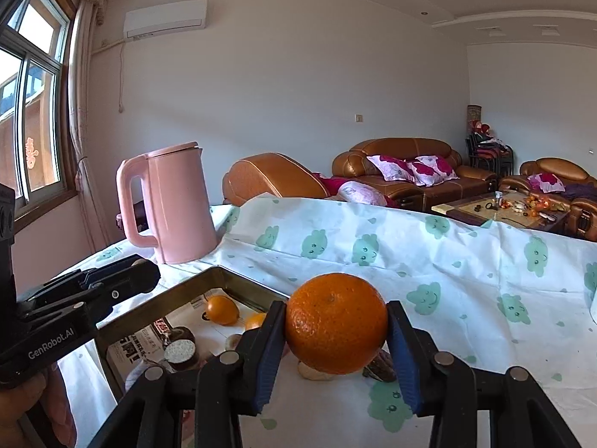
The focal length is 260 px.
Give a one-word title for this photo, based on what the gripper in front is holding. Orange
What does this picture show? A black gripper holds an orange over a table with a patterned white cloth, a tray of small items and a pink pitcher, with brown leather sofas in the room behind.
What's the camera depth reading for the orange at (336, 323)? 98mm
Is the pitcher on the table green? No, the pitcher is pink.
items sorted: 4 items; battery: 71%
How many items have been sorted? 4 items have been sorted.
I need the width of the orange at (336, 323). 44mm
